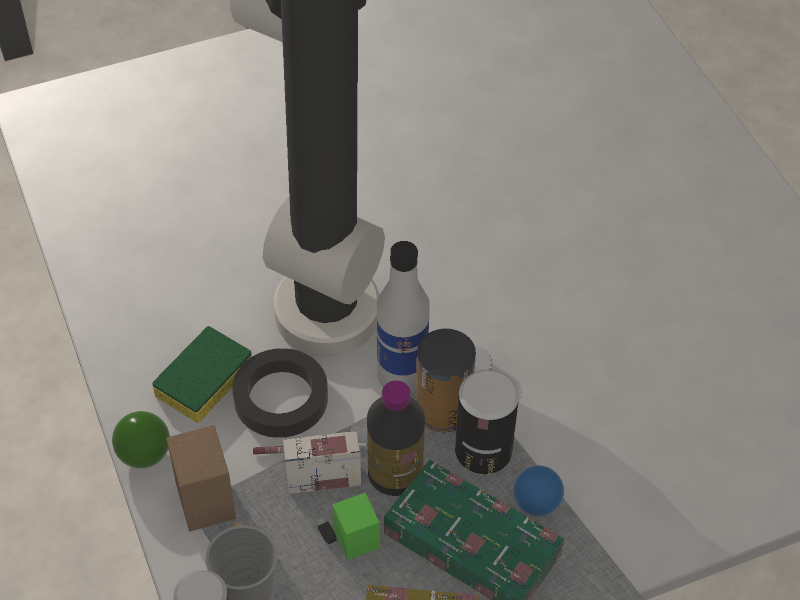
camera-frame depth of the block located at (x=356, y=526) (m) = 1.61
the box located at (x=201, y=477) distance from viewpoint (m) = 1.60
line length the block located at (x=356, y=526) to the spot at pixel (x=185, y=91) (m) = 0.77
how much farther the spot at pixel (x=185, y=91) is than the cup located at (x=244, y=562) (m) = 0.51
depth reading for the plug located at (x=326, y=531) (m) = 1.66
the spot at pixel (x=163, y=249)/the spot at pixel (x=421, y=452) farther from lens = spot at pixel (x=163, y=249)
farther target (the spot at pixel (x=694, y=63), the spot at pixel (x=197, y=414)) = spot at pixel (x=694, y=63)
